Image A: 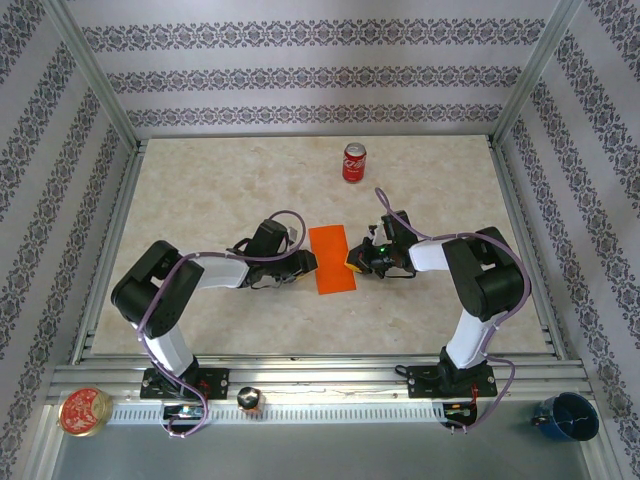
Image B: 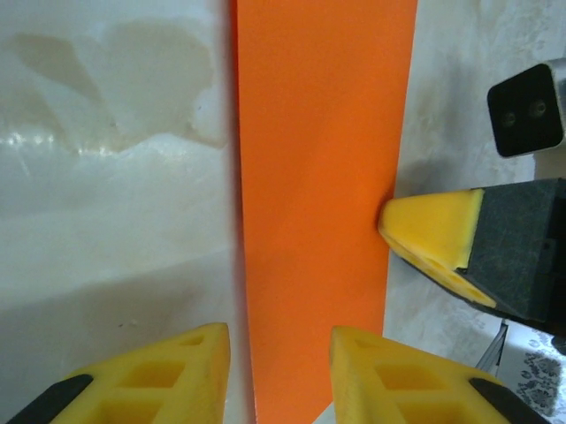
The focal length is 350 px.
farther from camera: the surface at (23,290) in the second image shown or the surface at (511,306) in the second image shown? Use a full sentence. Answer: Checking the surface at (23,290) in the second image shown against the surface at (511,306) in the second image shown, the farther from the camera turns out to be the surface at (511,306) in the second image shown.
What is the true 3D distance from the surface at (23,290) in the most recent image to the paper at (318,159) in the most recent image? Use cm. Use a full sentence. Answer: The surface at (23,290) in the most recent image and the paper at (318,159) in the most recent image are 9.1 centimeters apart.
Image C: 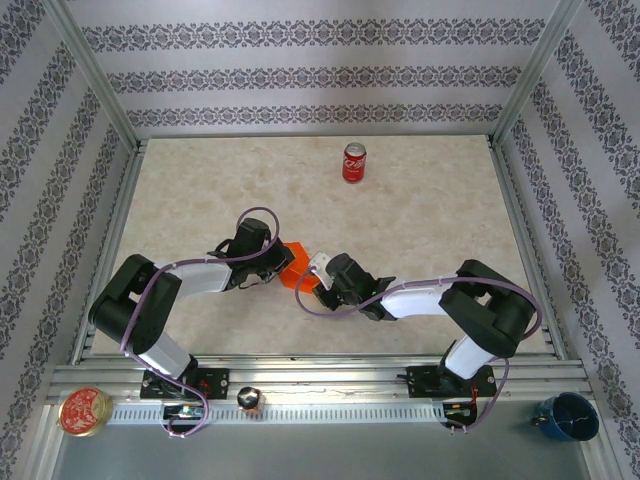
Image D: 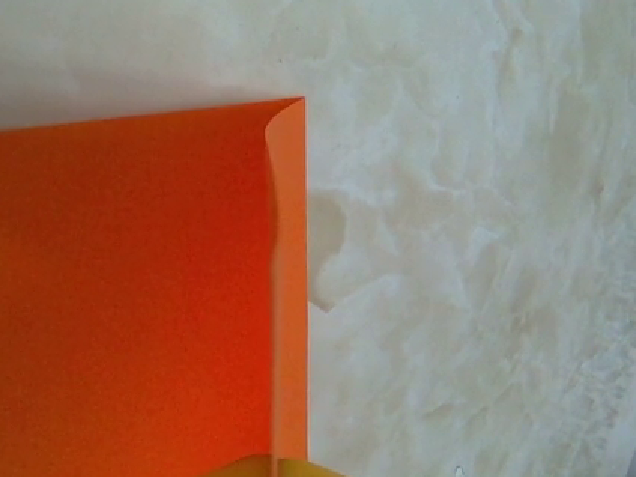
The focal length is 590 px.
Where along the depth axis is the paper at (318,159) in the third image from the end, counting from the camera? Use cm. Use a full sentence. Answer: The camera depth at the paper at (318,159) in the third image from the end is 12.2 centimeters.
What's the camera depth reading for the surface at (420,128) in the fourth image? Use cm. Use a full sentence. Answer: From where the picture was taken, the surface at (420,128) in the fourth image is about 16.4 centimeters away.
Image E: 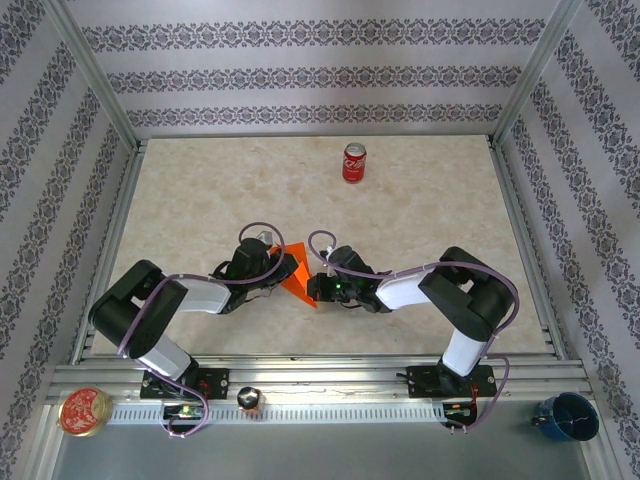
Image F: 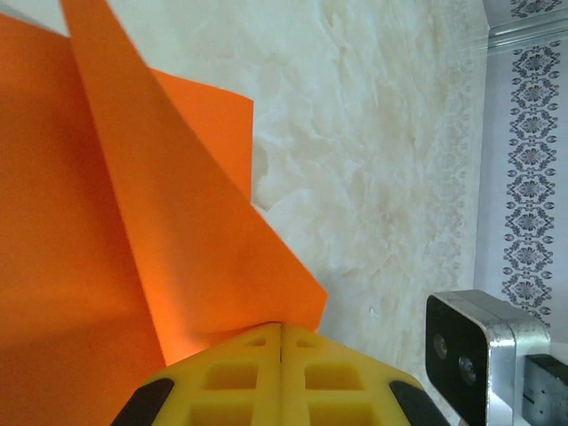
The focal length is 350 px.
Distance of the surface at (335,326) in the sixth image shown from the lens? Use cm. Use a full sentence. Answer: The distance between the lens and the surface at (335,326) in the sixth image shown is 19.9 centimeters.
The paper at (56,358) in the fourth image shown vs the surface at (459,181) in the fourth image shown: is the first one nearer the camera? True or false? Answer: true
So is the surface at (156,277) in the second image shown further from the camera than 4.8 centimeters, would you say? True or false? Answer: true
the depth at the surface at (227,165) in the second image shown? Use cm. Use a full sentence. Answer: From where the picture was taken, the surface at (227,165) in the second image shown is about 9.5 centimeters away.
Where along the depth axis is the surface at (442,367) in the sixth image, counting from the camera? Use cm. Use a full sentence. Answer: The estimated depth of the surface at (442,367) in the sixth image from the camera is 14.5 centimeters.
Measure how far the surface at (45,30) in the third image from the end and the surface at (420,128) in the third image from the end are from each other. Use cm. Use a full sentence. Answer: Going straight from the surface at (45,30) in the third image from the end to the surface at (420,128) in the third image from the end covers 10.5 centimeters.
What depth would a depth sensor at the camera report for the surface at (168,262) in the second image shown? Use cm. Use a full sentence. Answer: The surface at (168,262) in the second image shown has a depth from the camera of 8.7 centimeters.
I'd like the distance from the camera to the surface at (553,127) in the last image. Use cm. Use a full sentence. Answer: The estimated depth of the surface at (553,127) in the last image from the camera is 61.0 centimeters.
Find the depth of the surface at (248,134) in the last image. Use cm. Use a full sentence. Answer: The z-distance from the camera to the surface at (248,134) in the last image is 13.6 centimeters.
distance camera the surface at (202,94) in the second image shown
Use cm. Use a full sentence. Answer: The estimated depth of the surface at (202,94) in the second image shown from the camera is 8.4 centimeters.
